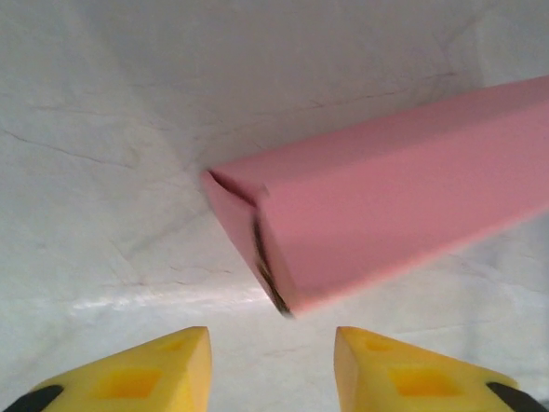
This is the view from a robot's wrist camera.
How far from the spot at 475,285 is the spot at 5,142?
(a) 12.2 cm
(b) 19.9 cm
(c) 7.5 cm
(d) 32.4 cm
d
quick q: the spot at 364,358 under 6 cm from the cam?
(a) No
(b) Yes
a
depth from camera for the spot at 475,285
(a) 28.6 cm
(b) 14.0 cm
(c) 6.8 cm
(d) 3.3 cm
a
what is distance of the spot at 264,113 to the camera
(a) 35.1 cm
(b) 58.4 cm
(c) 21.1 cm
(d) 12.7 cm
c
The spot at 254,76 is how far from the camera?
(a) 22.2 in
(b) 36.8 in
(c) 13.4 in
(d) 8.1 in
d
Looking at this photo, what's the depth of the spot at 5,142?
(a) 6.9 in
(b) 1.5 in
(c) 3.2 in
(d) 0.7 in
a
